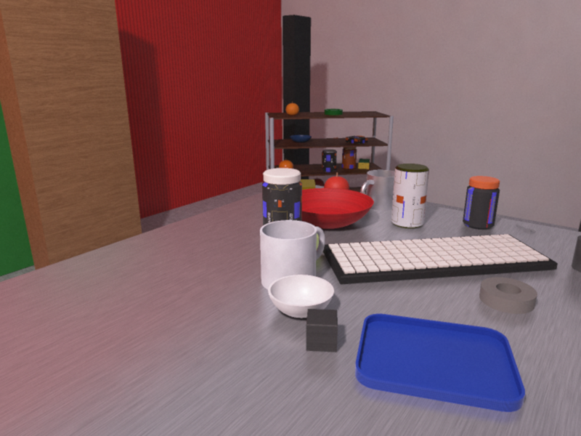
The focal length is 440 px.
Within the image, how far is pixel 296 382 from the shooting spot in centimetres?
46.5

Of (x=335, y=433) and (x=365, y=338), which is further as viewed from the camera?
(x=365, y=338)

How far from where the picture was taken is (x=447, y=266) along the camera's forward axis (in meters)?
0.698

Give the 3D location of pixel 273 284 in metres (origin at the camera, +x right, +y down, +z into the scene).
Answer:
(-0.023, 0.091, 0.608)

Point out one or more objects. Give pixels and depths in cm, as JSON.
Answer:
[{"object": "mug", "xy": [380, 188], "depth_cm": 100.0}, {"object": "bowl", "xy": [300, 294], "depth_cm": 62.7}, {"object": "jar", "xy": [481, 202], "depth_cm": 87.3}, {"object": "can", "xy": [409, 195], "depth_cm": 87.7}]

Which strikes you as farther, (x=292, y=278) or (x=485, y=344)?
(x=292, y=278)

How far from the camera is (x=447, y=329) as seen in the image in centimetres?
55.0

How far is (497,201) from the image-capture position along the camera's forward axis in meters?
0.879

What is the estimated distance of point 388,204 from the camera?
1.011 m

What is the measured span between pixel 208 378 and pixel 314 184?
65.3cm

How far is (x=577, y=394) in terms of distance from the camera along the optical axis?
447mm

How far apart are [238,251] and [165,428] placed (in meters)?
0.411

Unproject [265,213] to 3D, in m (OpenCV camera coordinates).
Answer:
(-0.042, -0.008, 0.747)

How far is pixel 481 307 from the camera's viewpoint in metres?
0.608

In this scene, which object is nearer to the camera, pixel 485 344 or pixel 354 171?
pixel 485 344

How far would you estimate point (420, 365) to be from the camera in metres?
0.487

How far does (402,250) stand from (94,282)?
49.8 centimetres

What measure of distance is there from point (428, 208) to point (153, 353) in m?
0.724
